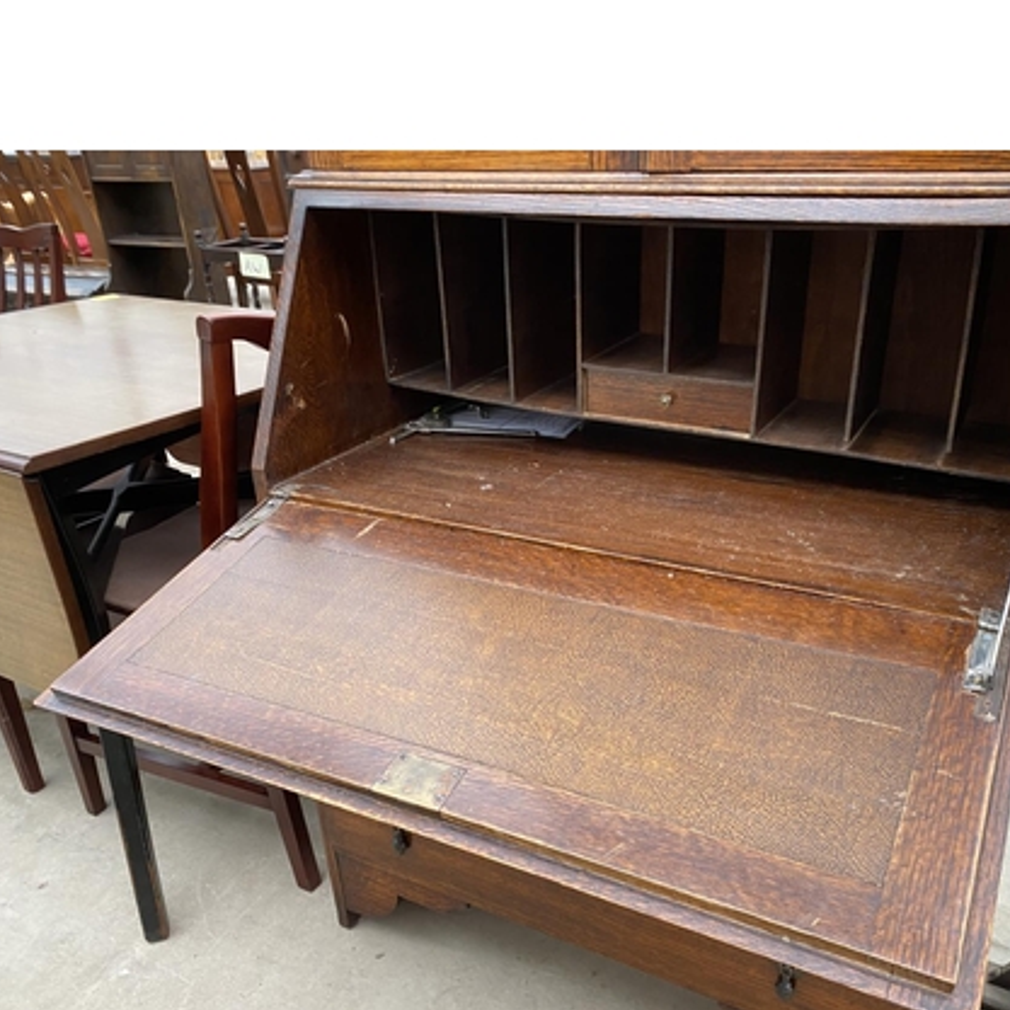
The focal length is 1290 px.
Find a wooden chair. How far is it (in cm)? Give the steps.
Location: (173, 555)
Edge pixels: (192, 783), (202, 318)
Apparent span = sqrt((202 - 192)^2 + (783 - 318)^2) = 465 px
Real span ≈ 62.2 cm
Depth = focal length * real span / apparent span = 1290 * 62.2 / 465 = 172.6 cm
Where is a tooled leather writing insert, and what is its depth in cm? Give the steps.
Location: (570, 698)
Edge pixels: (185, 611), (911, 771)
Apparent span = sqrt((911 - 185)^2 + (771 - 611)^2) = 743 px
Real span ≈ 65.8 cm
Depth = focal length * real span / apparent span = 1290 * 65.8 / 743 = 114.2 cm
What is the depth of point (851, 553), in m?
1.258
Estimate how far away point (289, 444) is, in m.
1.448
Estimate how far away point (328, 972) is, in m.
1.628
